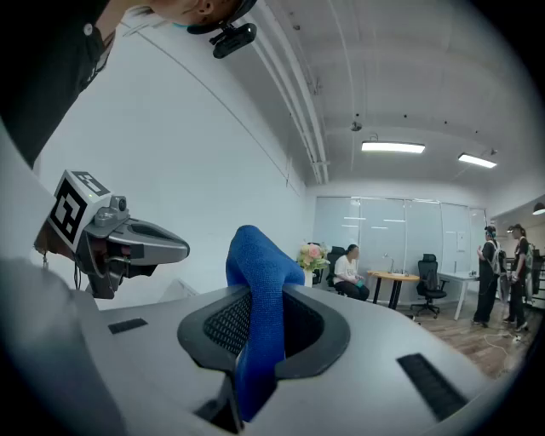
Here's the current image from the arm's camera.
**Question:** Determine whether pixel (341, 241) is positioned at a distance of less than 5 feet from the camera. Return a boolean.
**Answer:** false

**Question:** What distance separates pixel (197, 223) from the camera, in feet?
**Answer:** Estimated at 2.7 feet.

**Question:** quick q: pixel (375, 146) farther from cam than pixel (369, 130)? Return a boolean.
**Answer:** false

